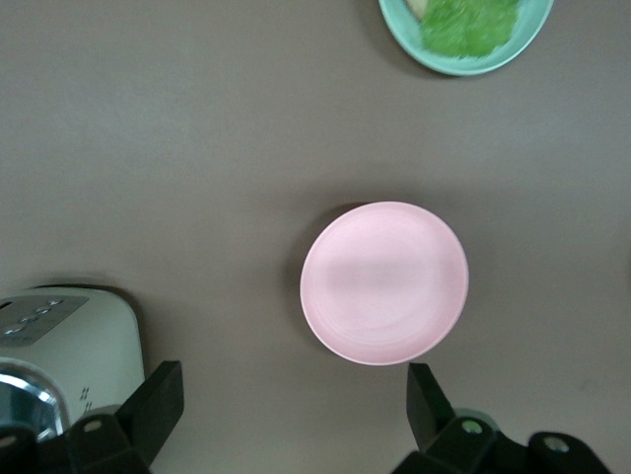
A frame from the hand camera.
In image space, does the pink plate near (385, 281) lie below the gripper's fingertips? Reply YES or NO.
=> NO.
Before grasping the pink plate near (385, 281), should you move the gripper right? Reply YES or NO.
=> YES
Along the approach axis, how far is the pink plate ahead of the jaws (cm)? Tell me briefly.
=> Estimated 29.8 centimetres.
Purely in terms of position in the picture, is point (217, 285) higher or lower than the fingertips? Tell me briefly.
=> In the picture, point (217, 285) appears higher than the fingertips.
